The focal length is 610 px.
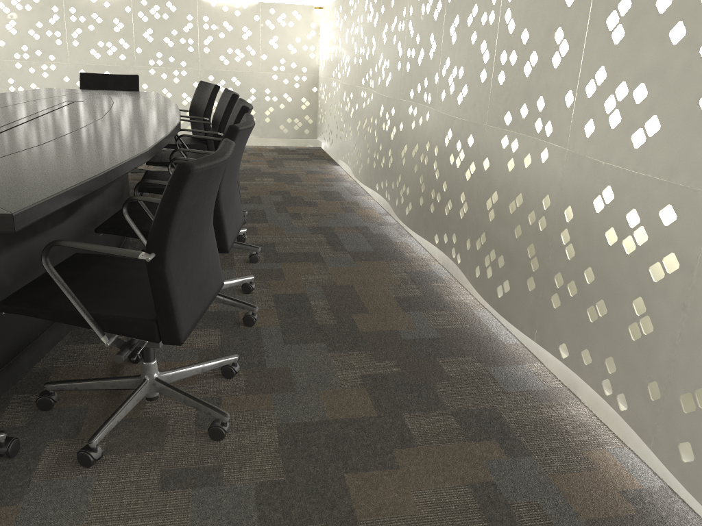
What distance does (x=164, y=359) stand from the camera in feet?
6.65

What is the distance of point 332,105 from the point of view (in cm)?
559

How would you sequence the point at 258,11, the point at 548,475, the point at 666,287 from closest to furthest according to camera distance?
1. the point at 666,287
2. the point at 548,475
3. the point at 258,11

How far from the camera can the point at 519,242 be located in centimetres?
214

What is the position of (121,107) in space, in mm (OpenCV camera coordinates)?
(-1231, -837, 3264)

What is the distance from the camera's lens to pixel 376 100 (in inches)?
157

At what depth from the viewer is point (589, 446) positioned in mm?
1694

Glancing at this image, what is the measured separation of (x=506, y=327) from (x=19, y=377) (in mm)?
1726

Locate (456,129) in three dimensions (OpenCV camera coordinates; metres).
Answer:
(0.46, -0.58, 2.64)

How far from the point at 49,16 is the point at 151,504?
5531mm

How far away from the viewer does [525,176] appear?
213cm

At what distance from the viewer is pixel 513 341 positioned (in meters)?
2.30

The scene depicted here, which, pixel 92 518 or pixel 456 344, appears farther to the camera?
pixel 456 344

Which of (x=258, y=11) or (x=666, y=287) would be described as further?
(x=258, y=11)

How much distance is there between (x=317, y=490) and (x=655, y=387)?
914 mm

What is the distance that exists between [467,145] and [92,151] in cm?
145

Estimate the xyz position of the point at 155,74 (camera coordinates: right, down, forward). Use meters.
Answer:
(-1.90, -1.84, 5.93)

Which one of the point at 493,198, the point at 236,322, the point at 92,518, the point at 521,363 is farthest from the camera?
the point at 493,198

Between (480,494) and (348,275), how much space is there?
5.00ft

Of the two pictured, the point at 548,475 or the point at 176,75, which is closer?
the point at 548,475

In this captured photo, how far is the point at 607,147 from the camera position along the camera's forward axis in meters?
1.63

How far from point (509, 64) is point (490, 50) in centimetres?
17

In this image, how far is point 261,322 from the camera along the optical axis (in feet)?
7.69
